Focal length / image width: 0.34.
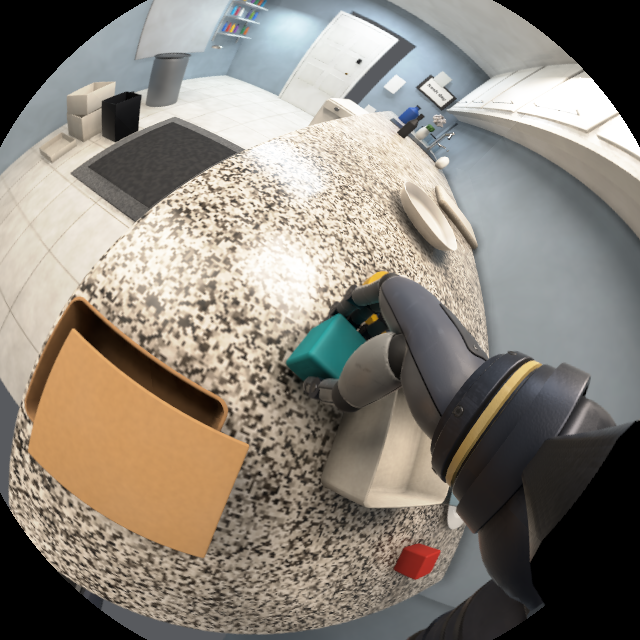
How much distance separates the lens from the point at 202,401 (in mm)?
153

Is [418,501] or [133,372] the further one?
[418,501]

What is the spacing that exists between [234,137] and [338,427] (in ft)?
8.158

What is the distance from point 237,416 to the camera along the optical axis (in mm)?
166

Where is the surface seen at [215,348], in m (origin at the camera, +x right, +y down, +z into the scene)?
(-0.091, 0.025, 0.175)

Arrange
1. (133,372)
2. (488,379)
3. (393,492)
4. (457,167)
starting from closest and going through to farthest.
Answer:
(488,379) < (133,372) < (393,492) < (457,167)

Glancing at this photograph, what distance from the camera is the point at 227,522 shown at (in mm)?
123

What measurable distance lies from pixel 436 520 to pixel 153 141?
103.07 inches

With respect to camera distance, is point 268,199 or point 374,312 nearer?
point 374,312

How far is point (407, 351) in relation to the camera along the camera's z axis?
0.087 metres

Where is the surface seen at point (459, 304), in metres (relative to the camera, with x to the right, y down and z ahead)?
(0.360, -0.040, 0.487)

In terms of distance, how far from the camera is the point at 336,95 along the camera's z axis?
86.12 inches

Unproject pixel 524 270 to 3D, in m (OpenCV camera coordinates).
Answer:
(0.735, -0.178, 0.530)

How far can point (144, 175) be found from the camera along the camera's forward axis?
95.0 cm

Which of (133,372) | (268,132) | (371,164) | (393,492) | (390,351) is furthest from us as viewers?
(268,132)

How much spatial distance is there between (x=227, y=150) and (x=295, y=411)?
6.991ft

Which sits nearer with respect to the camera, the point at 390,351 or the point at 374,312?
the point at 390,351

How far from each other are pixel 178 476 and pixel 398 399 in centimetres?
26.0

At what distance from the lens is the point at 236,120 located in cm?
163.4

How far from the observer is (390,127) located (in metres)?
1.070

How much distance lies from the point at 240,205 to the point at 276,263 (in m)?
0.093

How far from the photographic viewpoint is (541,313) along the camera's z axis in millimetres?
422

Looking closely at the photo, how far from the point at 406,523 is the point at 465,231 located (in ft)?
3.349
